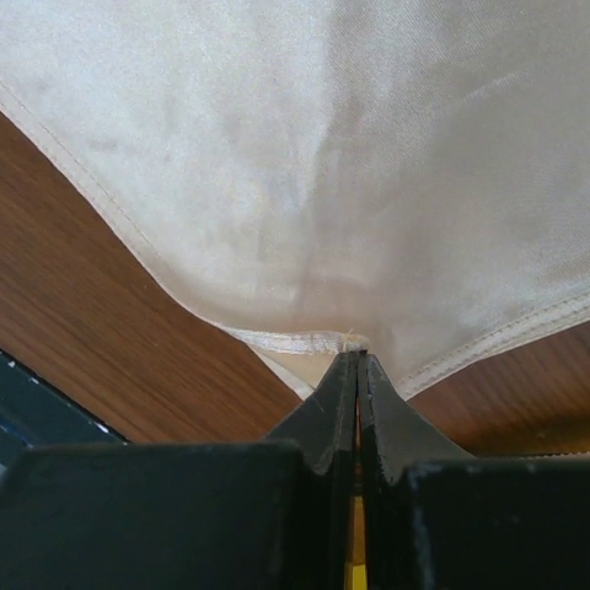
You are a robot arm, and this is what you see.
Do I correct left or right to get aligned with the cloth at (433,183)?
It's right for the cloth at (433,183).
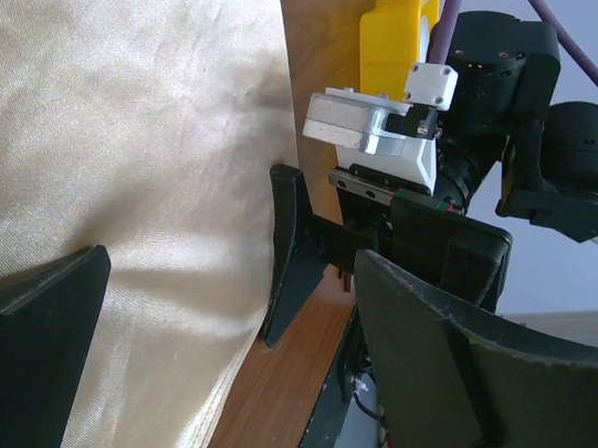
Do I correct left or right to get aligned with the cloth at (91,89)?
It's left for the cloth at (91,89).
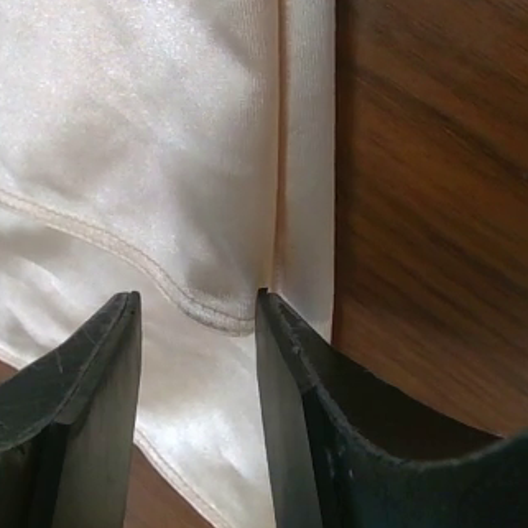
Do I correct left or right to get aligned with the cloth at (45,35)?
It's left for the cloth at (45,35).
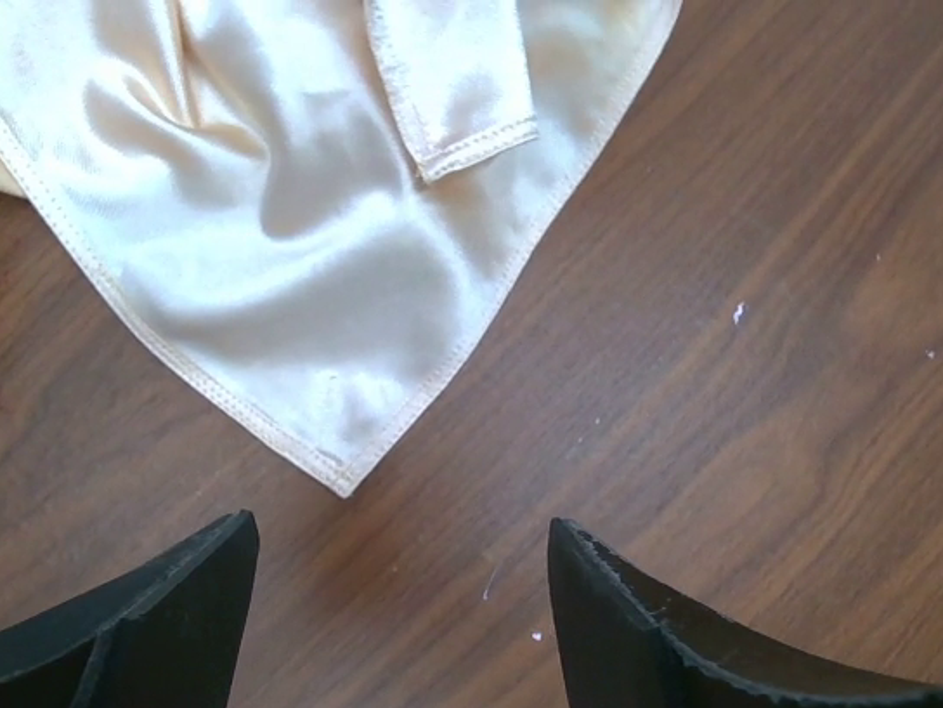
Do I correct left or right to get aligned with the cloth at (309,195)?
It's left for the cloth at (309,195).
